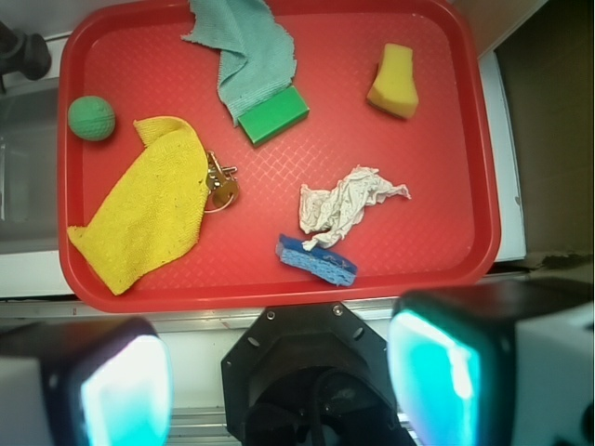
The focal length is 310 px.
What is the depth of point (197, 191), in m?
0.29
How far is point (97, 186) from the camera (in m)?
0.30
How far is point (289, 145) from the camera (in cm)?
30.7
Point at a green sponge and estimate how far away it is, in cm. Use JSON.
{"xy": [274, 115], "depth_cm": 29.9}
